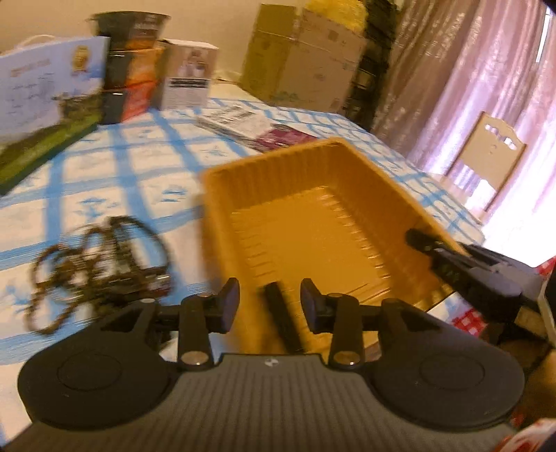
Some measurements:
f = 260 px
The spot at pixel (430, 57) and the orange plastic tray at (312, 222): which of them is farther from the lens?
the spot at pixel (430, 57)

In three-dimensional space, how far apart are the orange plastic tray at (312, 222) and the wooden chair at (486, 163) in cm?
149.0 cm

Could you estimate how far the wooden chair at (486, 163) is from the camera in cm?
111.1 cm

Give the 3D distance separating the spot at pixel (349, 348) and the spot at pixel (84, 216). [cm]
32.5 cm

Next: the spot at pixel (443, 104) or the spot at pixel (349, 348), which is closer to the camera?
the spot at pixel (349, 348)

